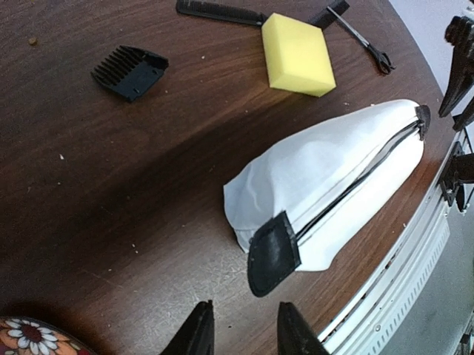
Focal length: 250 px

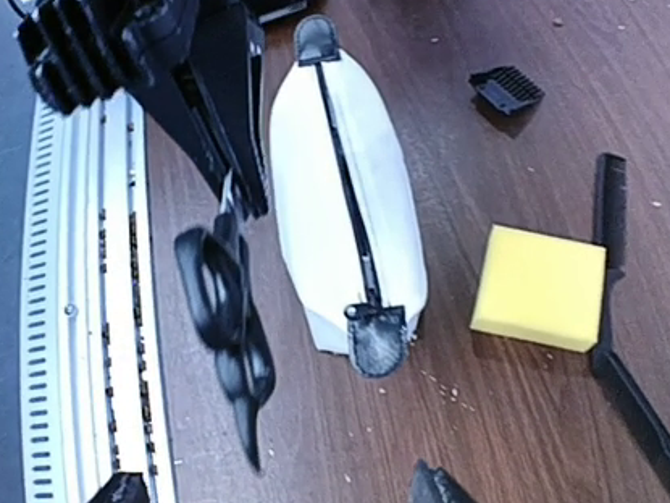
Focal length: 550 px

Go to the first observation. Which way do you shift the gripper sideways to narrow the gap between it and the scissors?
Right
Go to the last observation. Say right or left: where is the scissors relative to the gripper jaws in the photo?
Left
